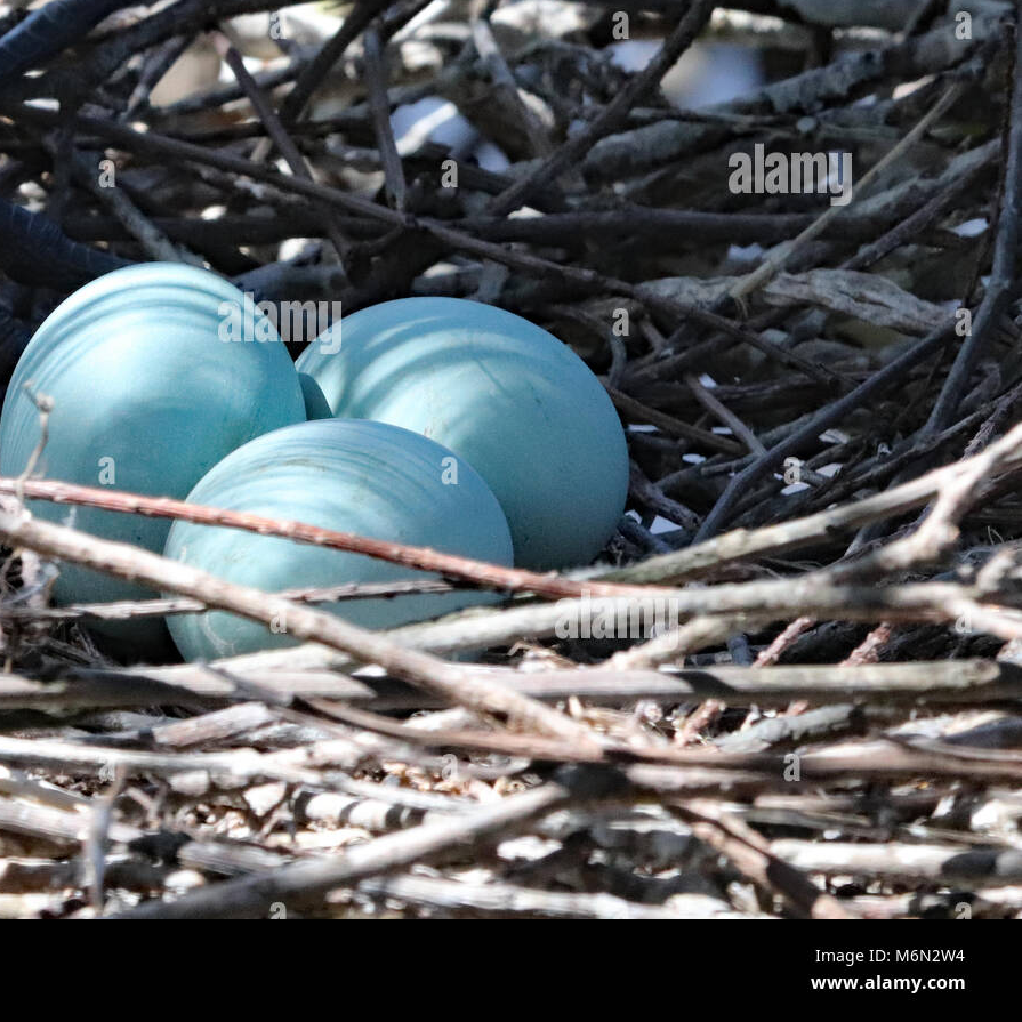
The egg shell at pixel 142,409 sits 348 millimeters from the camera.
